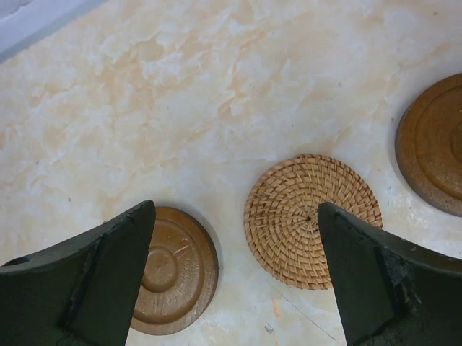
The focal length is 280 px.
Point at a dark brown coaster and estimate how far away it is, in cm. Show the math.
Pixel: (429, 135)
Opposite edges: (428, 88), (428, 202)
Span in pixels = 202 - 88 = 114 px
Physical span ~ 8.6 cm
Distance = focal length * physical span / span in pixels = 280 * 8.6 / 114 = 21.1 cm
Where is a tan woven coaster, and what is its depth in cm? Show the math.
Pixel: (284, 200)
Opposite edges: (265, 268), (349, 168)
Span in pixels = sqrt((349 - 265)**2 + (268 - 168)**2) = 131 px
Physical span ~ 10.6 cm
Distance = focal length * physical span / span in pixels = 280 * 10.6 / 131 = 22.7 cm
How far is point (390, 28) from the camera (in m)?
0.232
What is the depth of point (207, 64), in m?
0.267
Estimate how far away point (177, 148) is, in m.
0.264
